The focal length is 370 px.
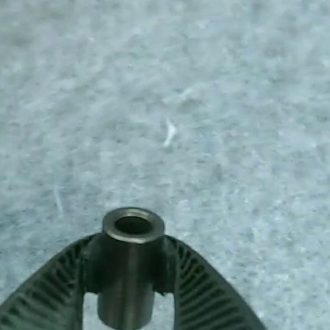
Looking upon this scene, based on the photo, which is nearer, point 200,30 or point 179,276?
point 179,276

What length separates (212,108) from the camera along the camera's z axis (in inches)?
6.69

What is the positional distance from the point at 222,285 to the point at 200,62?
0.354 ft

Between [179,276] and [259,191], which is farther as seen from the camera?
[259,191]

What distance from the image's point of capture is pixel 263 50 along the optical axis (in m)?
0.170

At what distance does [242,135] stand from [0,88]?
11.6cm

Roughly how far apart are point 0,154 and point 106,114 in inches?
2.12

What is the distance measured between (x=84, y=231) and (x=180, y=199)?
1.83 inches

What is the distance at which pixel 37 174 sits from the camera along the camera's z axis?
17.2 cm

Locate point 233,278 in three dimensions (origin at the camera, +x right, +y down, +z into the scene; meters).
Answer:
(0.030, 0.050, 0.165)

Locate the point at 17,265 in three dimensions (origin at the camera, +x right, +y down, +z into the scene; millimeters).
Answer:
(-69, 47, 170)

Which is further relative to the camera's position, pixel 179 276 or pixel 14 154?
pixel 14 154

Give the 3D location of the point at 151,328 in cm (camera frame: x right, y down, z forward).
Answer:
(-0.6, 7.3, 16.6)

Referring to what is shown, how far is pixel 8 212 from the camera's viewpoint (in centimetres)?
17.2

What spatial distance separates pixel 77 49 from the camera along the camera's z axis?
175mm

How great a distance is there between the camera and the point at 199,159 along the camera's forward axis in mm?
169

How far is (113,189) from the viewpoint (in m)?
0.170

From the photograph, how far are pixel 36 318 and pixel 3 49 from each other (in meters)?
0.139

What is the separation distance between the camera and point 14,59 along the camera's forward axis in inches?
6.94

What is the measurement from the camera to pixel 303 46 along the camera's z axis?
0.555 feet
